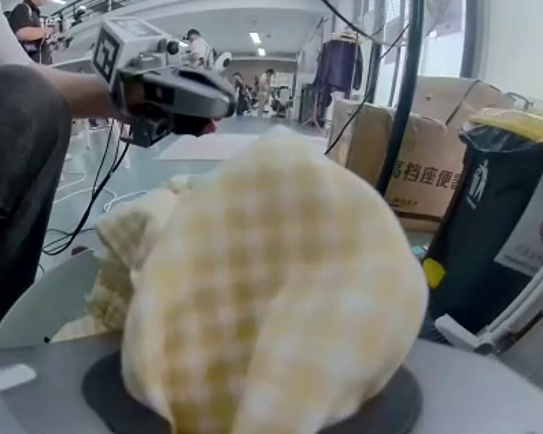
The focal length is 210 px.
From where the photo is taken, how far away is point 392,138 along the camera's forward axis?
1.608 feet

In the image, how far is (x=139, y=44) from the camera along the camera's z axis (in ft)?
0.513

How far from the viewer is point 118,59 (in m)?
0.150

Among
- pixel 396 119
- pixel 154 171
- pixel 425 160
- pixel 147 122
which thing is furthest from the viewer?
pixel 154 171

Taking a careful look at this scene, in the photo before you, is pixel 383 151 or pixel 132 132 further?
pixel 383 151

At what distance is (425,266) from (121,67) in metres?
0.851

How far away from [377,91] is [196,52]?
106.74 inches

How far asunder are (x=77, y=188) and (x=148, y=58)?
4.112 feet

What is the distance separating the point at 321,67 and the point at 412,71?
2.681 m

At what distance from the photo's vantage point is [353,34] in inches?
77.88

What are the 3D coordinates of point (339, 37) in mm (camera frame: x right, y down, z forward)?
(889, -2198, 2059)

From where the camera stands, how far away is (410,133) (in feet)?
2.141

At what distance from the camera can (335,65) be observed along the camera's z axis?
227.3 centimetres

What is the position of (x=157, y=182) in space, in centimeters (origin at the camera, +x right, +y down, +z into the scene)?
(-63.7, -19.4, 105.0)

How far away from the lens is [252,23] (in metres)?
3.823

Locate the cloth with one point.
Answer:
[276,301]

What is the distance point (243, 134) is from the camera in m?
2.207

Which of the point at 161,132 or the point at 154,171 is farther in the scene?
the point at 154,171
